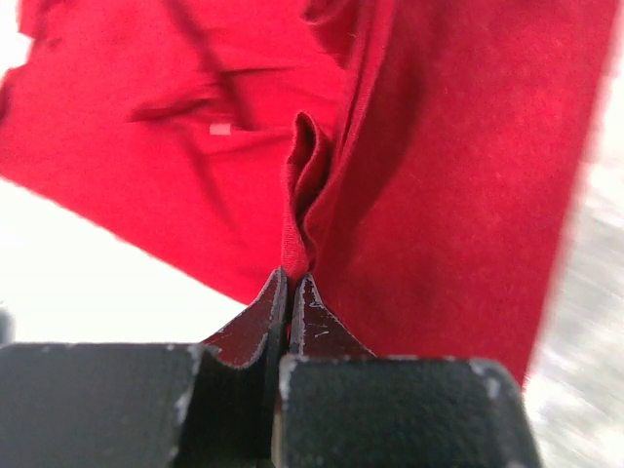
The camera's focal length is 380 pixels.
Q1. Please tell me the depth of point [149, 202] as seen from the camera. Measure in centimetres. Just the number.
A1. 27

Q2. How far from the camera would you say point [539, 140] is, in centimetres? Just the number.
A2. 19

Q3. Please give distance of point [149, 202] from point [295, 322]. Measure in centimetres. Just the number.
A3. 22

Q4. Which is the more distant of point [295, 322] and point [497, 168]?
A4. point [497, 168]

